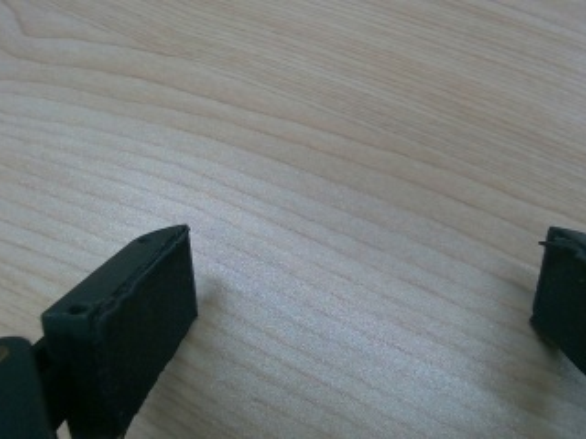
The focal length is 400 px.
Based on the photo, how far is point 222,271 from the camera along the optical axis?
0.354ft

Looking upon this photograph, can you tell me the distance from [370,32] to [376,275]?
0.096 meters

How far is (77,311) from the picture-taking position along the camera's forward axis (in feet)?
0.192

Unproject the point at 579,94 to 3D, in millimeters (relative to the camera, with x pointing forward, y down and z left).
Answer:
(126, -43, -98)

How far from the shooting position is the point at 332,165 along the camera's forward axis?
12.1 cm

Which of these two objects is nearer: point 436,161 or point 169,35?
point 436,161

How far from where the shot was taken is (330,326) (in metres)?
0.098

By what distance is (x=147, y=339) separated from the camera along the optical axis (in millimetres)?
69

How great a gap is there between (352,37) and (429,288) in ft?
0.321

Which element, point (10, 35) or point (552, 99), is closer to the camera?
point (552, 99)

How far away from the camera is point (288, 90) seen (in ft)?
0.446

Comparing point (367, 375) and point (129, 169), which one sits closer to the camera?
point (367, 375)

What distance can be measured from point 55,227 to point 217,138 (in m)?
0.052

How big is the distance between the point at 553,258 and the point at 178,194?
9.8 centimetres

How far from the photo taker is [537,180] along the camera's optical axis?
0.369 ft

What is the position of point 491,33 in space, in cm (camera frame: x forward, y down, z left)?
(14.2, -7.0, -7.5)

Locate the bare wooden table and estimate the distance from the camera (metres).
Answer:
[354, 110], 0.130 metres

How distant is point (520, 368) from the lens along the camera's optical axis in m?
0.090
